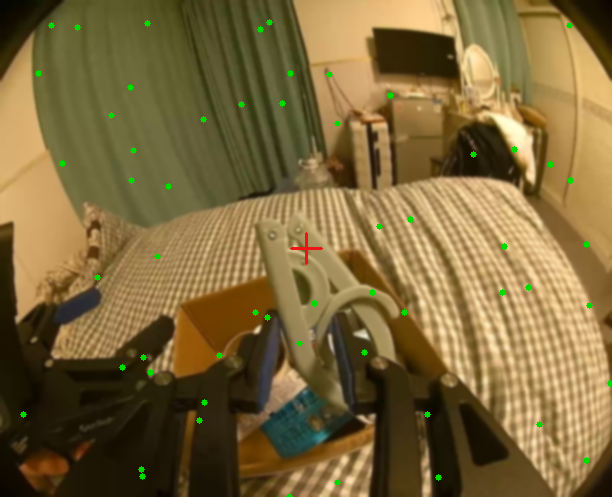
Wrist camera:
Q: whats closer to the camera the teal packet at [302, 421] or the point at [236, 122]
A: the teal packet at [302, 421]
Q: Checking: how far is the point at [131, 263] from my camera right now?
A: ~52.6 cm
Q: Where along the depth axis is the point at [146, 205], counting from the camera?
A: ~101.6 cm
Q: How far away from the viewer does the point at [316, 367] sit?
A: ~10.8 cm
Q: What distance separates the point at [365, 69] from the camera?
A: ~138.2 cm
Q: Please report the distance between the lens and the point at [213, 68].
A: ~143.2 cm
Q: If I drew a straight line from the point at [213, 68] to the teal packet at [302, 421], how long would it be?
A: ~230.8 cm
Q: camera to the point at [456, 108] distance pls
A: ~129.9 cm
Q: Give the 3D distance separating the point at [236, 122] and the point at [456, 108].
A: ~186.7 cm
